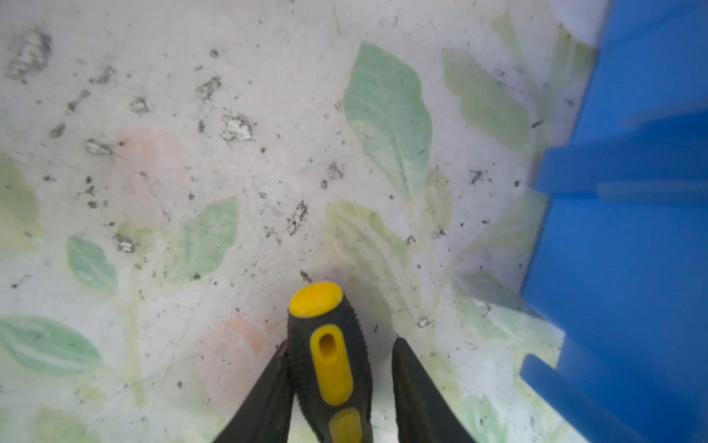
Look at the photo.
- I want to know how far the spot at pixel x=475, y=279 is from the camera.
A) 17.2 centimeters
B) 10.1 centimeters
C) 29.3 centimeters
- B
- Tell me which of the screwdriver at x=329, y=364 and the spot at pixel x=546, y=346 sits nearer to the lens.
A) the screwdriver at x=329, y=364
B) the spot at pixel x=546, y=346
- A
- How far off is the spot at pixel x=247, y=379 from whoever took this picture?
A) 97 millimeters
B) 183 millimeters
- A
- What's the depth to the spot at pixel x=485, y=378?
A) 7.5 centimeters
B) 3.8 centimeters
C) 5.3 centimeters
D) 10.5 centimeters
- D
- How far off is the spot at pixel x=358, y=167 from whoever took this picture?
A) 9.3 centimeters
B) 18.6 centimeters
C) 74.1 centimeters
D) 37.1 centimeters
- A
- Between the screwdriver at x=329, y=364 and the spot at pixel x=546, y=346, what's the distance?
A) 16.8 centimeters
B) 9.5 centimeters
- B
